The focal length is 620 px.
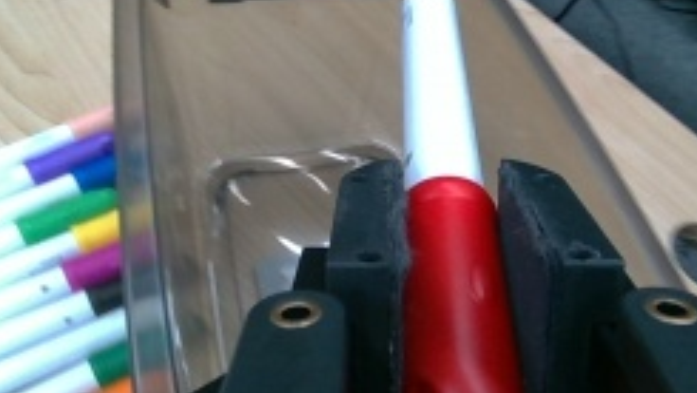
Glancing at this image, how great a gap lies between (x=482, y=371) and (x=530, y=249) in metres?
0.02

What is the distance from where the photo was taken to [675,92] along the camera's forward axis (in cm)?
142.7

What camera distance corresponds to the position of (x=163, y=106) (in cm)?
24.6

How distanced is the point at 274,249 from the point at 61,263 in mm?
99

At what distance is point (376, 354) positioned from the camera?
0.07 m

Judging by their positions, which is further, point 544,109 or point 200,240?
point 200,240

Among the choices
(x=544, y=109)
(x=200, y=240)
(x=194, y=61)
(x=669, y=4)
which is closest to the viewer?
(x=544, y=109)

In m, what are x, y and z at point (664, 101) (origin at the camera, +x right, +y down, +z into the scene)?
(0.752, -0.226, 1.404)

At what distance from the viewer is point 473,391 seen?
0.08 m

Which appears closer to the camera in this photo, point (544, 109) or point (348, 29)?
point (544, 109)

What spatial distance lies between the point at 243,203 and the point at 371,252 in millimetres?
275

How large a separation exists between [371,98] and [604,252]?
0.29 metres

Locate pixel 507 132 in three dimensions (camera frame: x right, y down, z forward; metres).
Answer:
(0.072, -0.029, 0.274)

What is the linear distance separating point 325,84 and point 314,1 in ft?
0.18

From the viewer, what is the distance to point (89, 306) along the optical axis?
287 millimetres

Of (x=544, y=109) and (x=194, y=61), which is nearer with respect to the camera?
(x=544, y=109)

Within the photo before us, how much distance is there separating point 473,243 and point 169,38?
0.22 metres

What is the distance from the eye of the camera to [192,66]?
0.31m

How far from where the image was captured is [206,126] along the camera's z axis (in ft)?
1.11

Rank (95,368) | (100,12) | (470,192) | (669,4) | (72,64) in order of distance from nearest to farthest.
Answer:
(470,192) < (95,368) < (72,64) < (100,12) < (669,4)

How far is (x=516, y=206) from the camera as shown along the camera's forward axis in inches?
3.44

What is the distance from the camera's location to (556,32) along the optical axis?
1.542 ft

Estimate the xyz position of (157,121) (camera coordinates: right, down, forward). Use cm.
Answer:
(-6.7, -2.7, 22.5)
